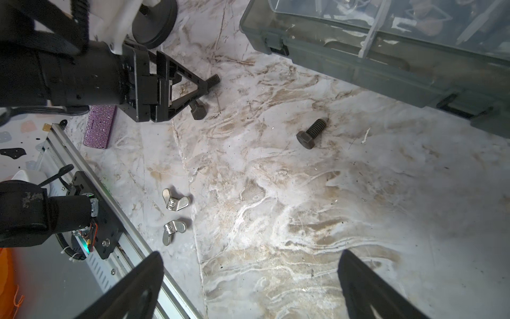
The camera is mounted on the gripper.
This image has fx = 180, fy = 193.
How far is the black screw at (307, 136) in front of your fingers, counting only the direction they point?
13.2 cm.
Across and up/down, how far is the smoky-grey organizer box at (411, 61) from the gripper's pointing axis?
Right by 17.2 cm, then up by 8.9 cm.
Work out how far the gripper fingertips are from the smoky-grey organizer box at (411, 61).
24.7 cm.
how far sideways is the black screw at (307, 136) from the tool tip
Right by 6.3 cm.
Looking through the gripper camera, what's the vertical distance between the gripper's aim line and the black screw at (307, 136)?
Up by 1.7 cm.
